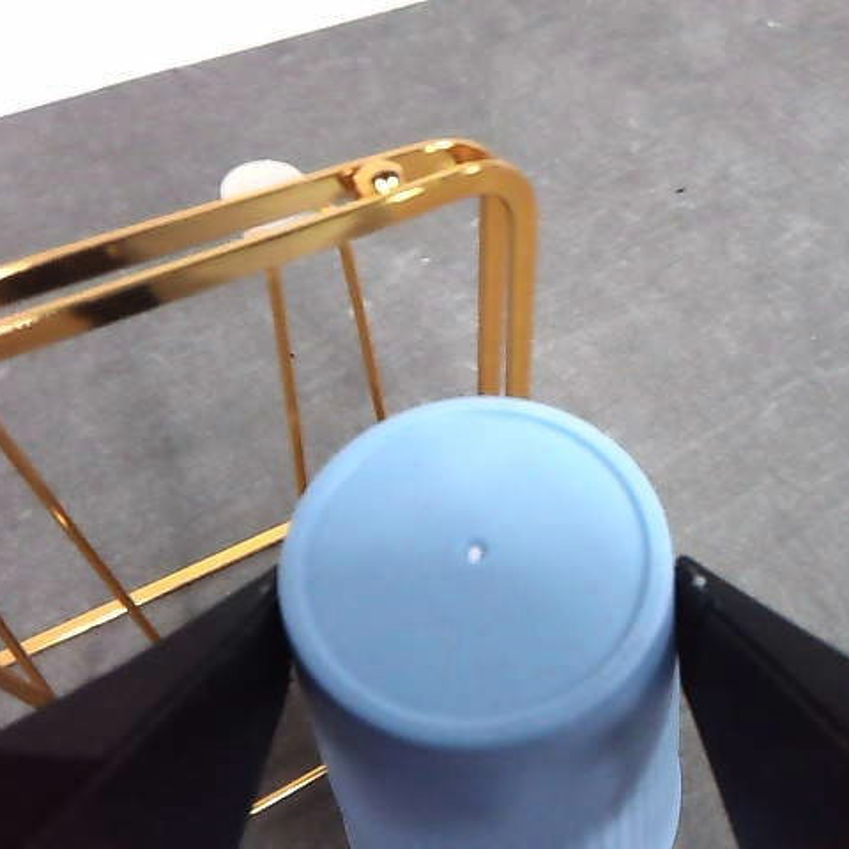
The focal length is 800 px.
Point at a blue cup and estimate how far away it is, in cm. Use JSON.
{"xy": [476, 579], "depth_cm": 10.5}
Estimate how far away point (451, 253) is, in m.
0.40
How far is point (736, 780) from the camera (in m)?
0.11
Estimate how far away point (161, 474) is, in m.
0.31
